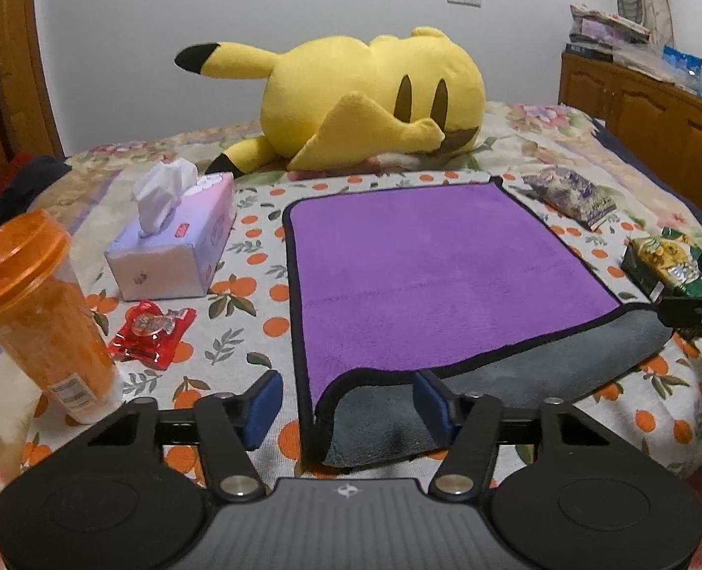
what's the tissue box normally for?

It holds tissues and lets you pull them out for wiping or blowing your nose.

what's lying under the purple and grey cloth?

a white cloth printed with oranges and leaves

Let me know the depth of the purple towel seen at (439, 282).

It's roughly 304 millimetres from the lens.

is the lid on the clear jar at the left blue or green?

Neither, it's orange.

